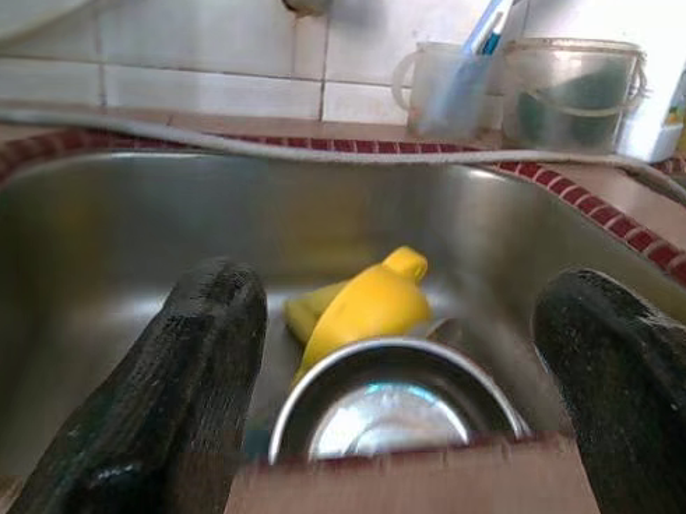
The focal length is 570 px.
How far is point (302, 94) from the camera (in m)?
0.52
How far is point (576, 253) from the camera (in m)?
0.42
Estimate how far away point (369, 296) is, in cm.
39.4
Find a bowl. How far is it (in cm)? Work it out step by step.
Location: (383, 394)
Opposite edges: (282, 408), (493, 382)
Apparent size = √((493 - 282)² + (408 - 382)²) = 213 px
Real size ≈ 12.8 cm
Distance from the camera = focal length · real size / apparent size = 570 · 12.8 / 213 = 34.3 cm
